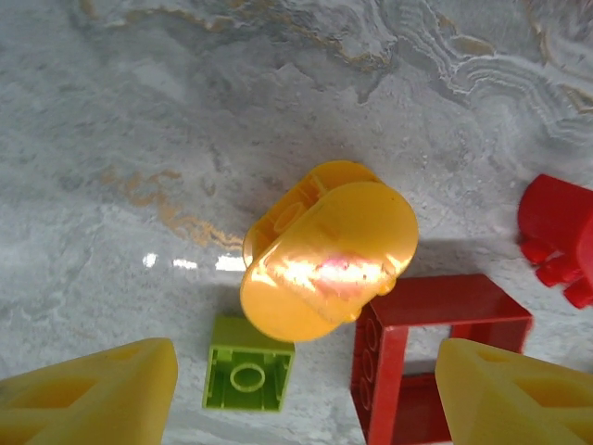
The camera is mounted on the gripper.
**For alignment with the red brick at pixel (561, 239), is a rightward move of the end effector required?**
yes

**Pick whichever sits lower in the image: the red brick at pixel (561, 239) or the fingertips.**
the fingertips

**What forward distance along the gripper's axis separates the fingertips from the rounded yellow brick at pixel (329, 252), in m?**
0.029m

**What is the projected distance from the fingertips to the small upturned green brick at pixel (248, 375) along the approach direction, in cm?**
3.4cm

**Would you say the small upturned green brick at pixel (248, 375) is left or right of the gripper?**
left

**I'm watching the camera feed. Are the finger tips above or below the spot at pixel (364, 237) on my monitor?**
below

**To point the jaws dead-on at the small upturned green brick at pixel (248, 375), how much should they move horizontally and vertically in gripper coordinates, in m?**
left 0.022m, then down 0.045m

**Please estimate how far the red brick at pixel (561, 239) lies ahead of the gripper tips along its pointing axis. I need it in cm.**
4.8cm

